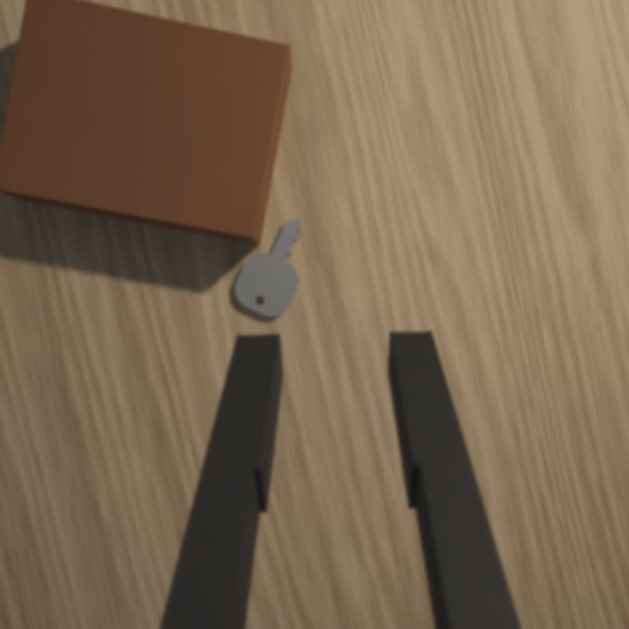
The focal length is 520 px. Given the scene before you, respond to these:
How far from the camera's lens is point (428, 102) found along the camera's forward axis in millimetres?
228

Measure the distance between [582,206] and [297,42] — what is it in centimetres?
14.8

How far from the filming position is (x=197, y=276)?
0.230m

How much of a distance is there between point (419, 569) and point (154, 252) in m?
0.184

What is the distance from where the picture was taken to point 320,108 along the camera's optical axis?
0.227 metres

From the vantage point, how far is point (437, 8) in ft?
0.742

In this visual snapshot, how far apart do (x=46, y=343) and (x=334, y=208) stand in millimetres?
137

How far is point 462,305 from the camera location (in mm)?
231

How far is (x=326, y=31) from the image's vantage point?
22.6 centimetres

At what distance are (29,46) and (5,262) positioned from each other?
87 millimetres

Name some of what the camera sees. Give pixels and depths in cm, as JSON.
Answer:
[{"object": "key", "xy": [271, 276], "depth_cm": 22.7}, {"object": "box", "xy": [142, 117], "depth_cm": 20.4}]

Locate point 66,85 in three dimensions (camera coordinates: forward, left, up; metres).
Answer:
(0.204, 0.095, 0.088)

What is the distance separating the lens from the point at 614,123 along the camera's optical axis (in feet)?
0.750

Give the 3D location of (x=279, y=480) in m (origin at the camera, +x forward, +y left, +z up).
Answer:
(0.233, 0.015, -0.074)

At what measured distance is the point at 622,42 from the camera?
227 millimetres
